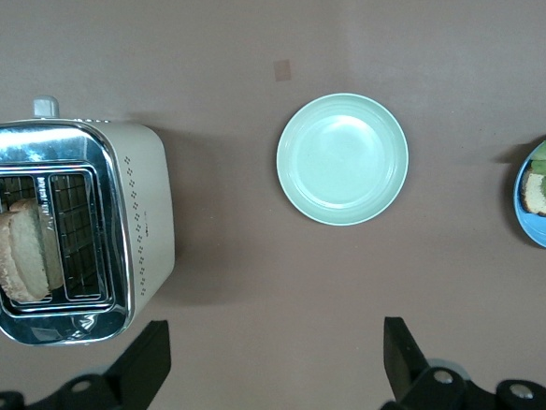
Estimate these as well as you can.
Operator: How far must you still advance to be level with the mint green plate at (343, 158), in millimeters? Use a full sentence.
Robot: The fingertips would draw even with the mint green plate at (343, 158) after a forward move of 406 mm.
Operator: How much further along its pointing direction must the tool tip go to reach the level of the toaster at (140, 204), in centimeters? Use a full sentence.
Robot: The approach-axis offset between the TCP and the toaster at (140, 204) is 26.6 cm.
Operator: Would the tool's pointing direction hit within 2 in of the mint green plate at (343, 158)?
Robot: Nope
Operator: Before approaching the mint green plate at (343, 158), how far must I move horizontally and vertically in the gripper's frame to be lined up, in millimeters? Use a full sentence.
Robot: The alignment correction needed for the mint green plate at (343, 158) in the end effector's frame is 74 mm right and 74 mm up.
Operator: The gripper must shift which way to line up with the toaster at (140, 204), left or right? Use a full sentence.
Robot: To bring the tool in line with the toaster at (140, 204), nudge it left.
